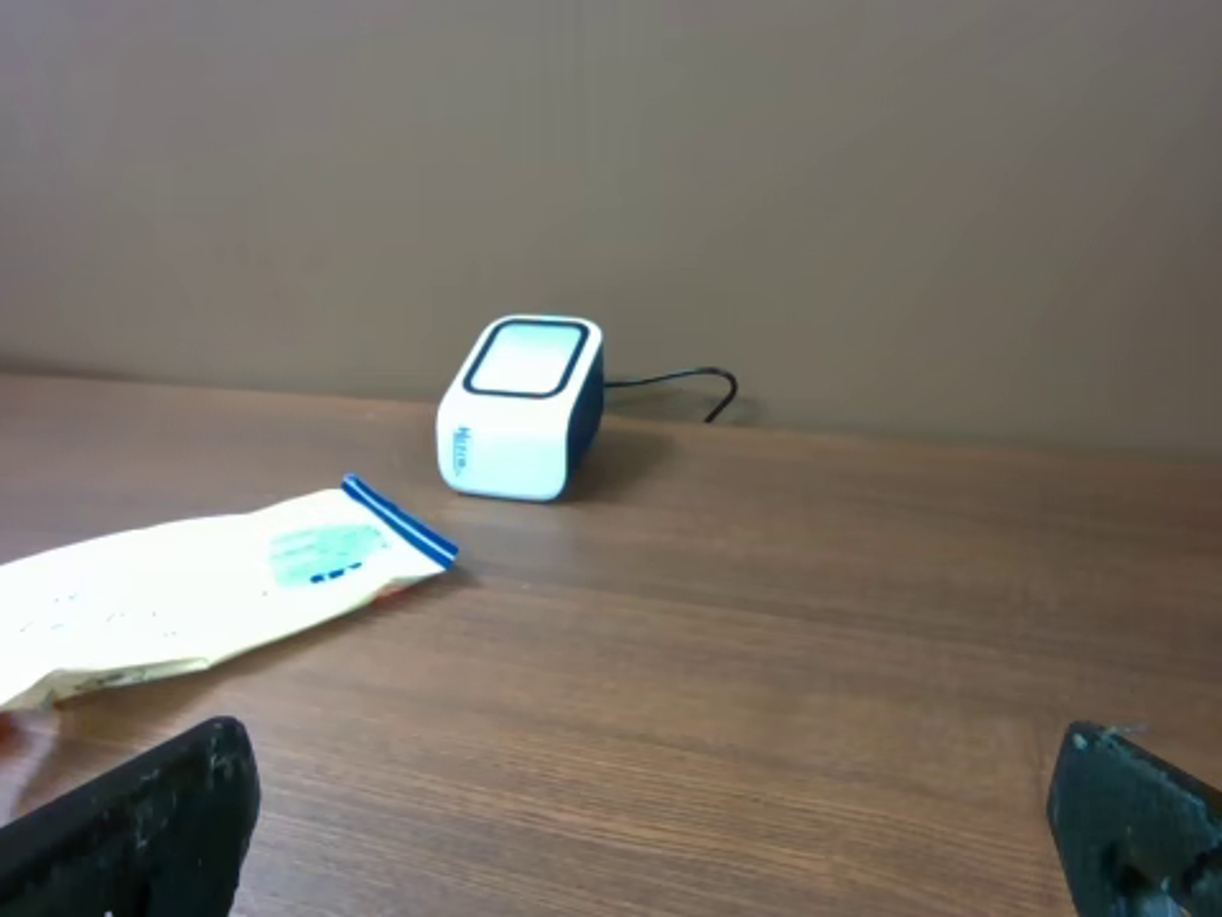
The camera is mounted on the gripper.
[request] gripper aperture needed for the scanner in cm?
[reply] I'd say 10.3 centimetres.
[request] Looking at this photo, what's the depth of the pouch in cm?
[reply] The camera is 39.2 centimetres from the pouch.
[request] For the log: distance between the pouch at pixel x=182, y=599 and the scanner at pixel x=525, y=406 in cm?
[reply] It's about 21.6 centimetres.
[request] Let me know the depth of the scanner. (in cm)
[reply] The camera is 51.7 centimetres from the scanner.
